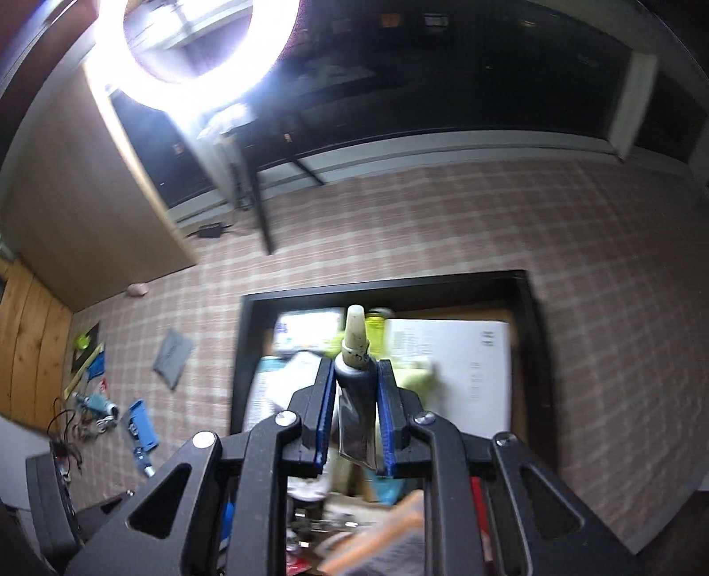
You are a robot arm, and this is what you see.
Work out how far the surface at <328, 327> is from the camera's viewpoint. 0.277 m.
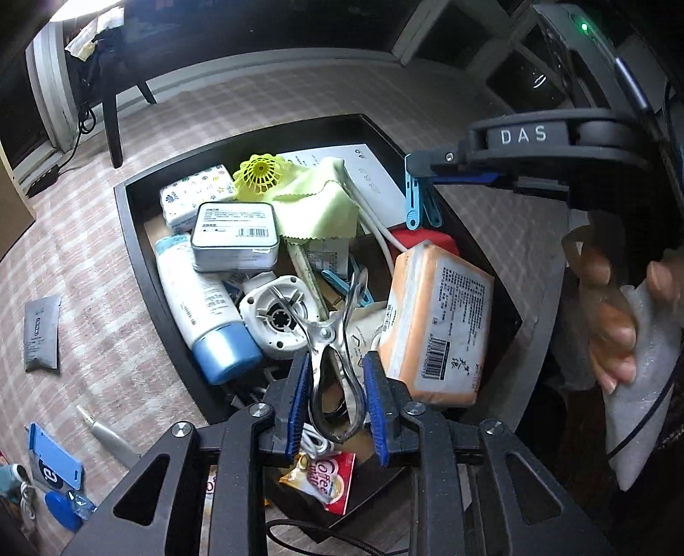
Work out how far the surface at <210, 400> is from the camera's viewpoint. 0.163 m.
